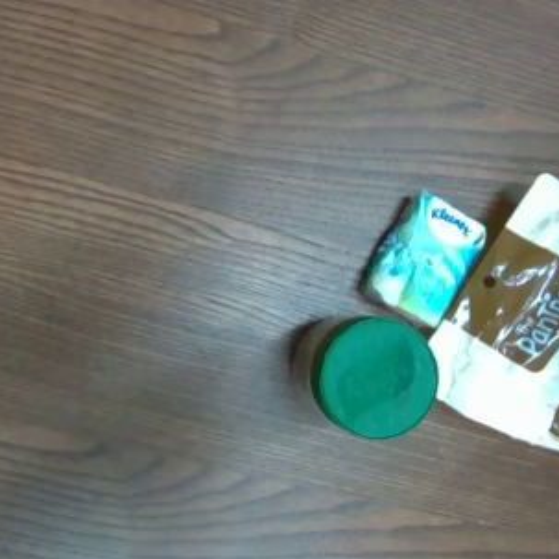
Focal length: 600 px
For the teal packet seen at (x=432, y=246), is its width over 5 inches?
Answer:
no
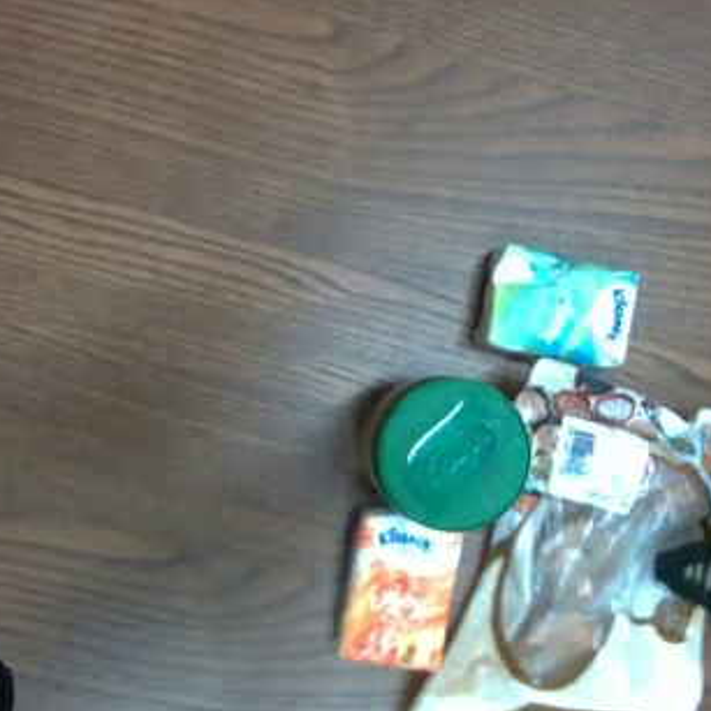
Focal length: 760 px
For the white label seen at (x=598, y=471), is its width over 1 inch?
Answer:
yes
